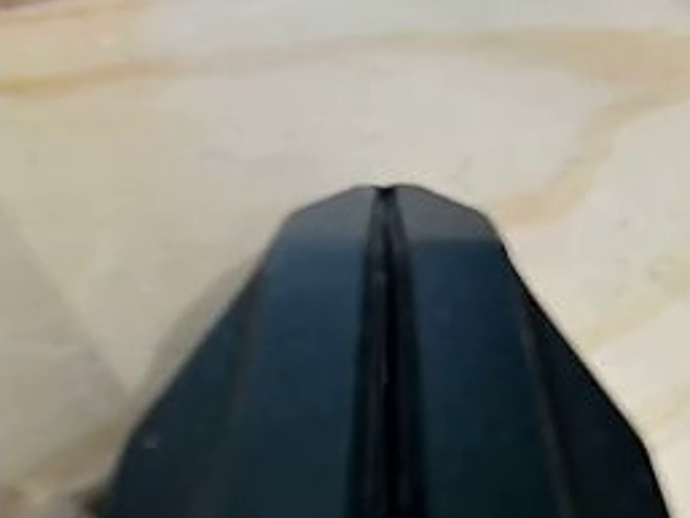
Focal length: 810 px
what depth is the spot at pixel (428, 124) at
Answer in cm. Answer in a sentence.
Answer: In this image, the depth of the spot at pixel (428, 124) is roughly 11.8 centimetres.
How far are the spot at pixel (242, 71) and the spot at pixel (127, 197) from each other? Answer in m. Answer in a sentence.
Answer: distance from the spot at pixel (242, 71) to the spot at pixel (127, 197) is roughly 0.029 metres
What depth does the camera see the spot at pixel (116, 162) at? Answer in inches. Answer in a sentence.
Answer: The estimated depth of the spot at pixel (116, 162) from the camera is 4.2 inches.
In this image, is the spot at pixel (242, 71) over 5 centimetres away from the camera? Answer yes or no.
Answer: yes
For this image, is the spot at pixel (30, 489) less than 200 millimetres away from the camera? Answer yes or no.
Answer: yes
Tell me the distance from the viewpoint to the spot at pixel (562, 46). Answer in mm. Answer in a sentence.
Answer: Looking through the camera, the spot at pixel (562, 46) is about 132 millimetres away.
